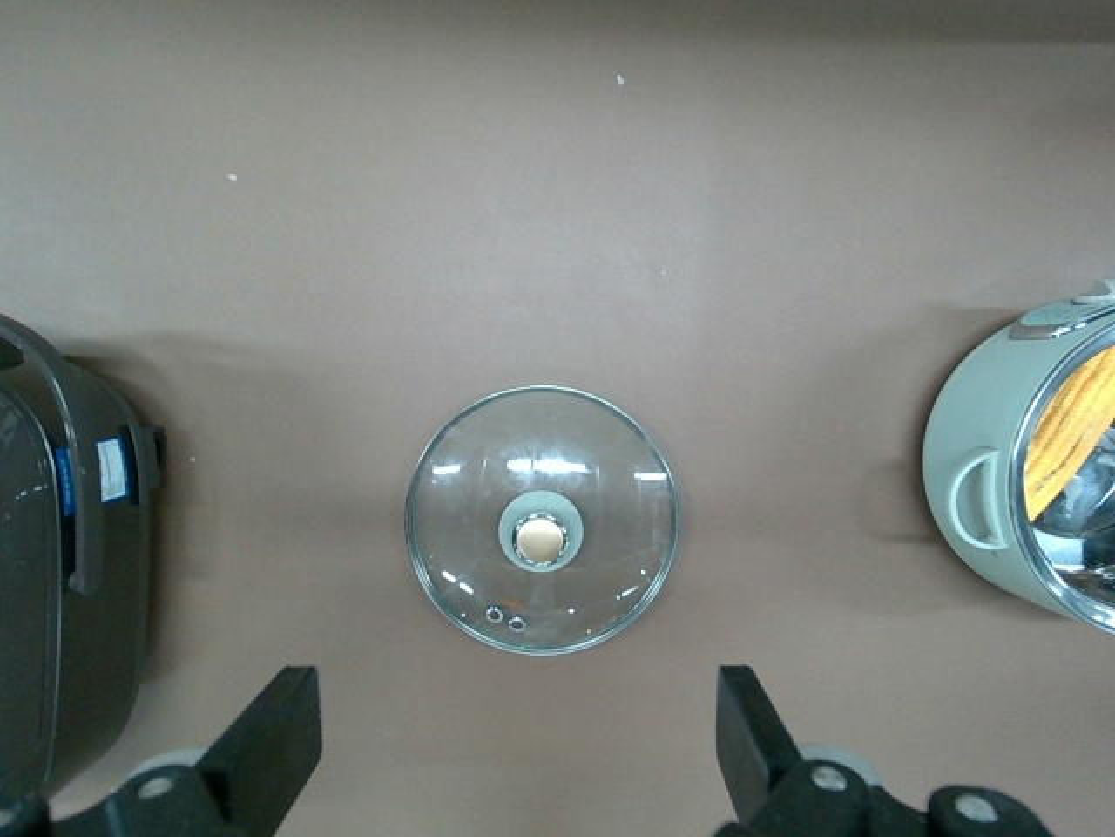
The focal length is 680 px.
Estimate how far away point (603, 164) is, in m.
0.571
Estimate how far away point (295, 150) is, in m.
0.568
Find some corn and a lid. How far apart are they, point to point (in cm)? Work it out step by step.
Corn: pixel (1074, 426), depth: about 50.5 cm
Lid: pixel (542, 592), depth: about 60.3 cm
Offset across the image: about 43.0 cm
Depth offset = 60.3 - 50.5 = 9.8 cm
Straight-line distance = sqrt(offset across the image^2 + depth offset^2) = sqrt(43.0^2 + 9.8^2) = 44.1 cm
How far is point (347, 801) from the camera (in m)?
0.619
